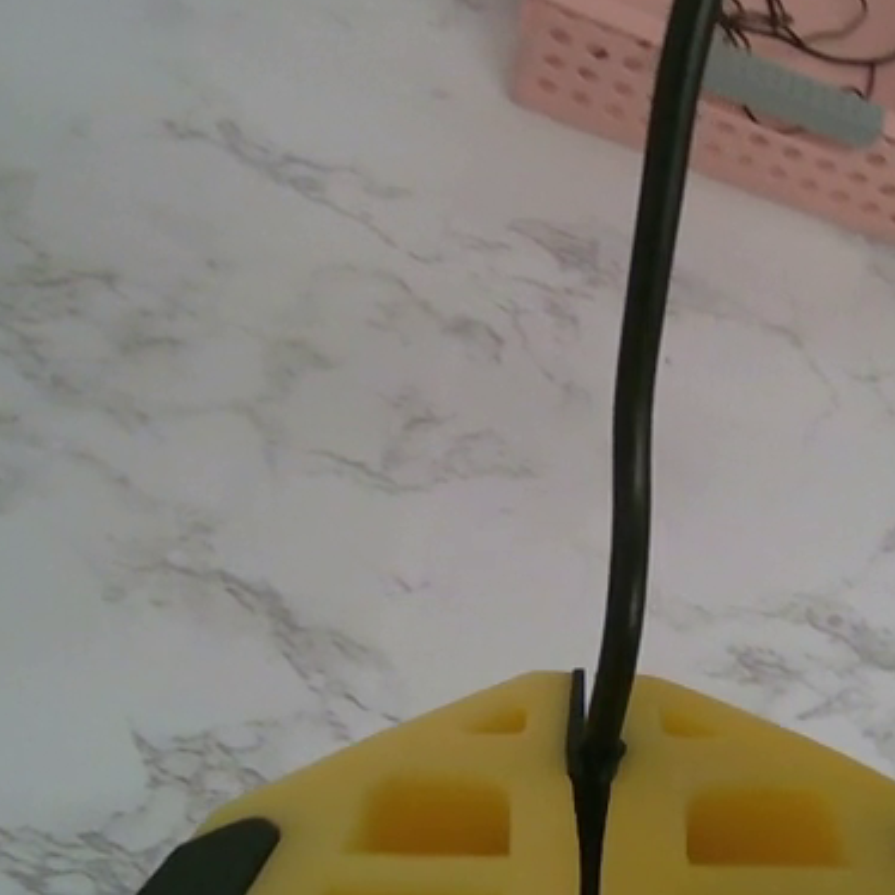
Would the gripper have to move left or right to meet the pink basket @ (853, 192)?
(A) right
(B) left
(A) right
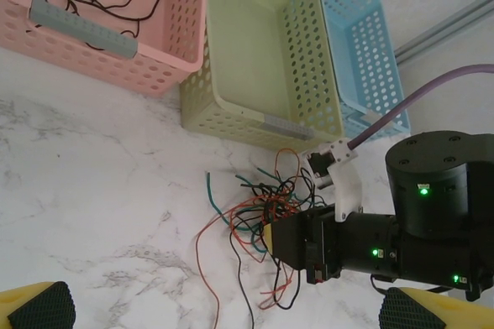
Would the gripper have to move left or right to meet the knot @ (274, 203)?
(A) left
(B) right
(B) right
